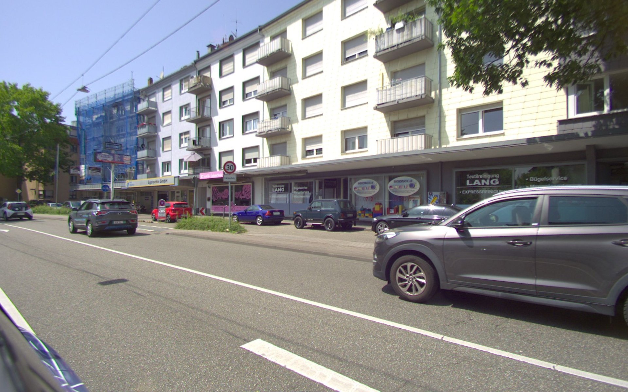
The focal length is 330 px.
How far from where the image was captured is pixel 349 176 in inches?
797

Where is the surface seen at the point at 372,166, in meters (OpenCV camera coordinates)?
(3.63, -1.59, 18.83)

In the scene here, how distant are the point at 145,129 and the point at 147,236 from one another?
2796 centimetres

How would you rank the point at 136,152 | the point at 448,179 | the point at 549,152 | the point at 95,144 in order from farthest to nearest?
1. the point at 95,144
2. the point at 136,152
3. the point at 448,179
4. the point at 549,152

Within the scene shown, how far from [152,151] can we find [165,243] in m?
31.9

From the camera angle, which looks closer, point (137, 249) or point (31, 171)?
point (137, 249)

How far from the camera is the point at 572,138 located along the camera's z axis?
1135 centimetres

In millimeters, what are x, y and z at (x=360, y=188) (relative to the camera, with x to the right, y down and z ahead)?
(3106, -343, 19667)

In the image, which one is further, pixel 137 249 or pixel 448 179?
pixel 448 179

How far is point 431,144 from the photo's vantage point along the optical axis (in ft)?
54.6

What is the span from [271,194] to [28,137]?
4732 cm

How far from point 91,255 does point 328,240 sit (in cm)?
797

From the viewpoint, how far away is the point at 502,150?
13.4 m

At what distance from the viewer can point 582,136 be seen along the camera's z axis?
1116 centimetres

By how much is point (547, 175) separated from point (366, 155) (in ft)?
29.1

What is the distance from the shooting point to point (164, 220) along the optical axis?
2279cm

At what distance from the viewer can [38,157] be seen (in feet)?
167

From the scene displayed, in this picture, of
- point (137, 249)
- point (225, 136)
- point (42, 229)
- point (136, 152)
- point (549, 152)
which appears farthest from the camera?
point (136, 152)

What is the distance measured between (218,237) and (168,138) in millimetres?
28276

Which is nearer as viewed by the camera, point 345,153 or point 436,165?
point 436,165

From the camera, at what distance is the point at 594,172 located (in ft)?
40.1

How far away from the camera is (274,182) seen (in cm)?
2527

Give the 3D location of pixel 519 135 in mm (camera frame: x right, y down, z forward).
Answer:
(9055, -2505, 14069)
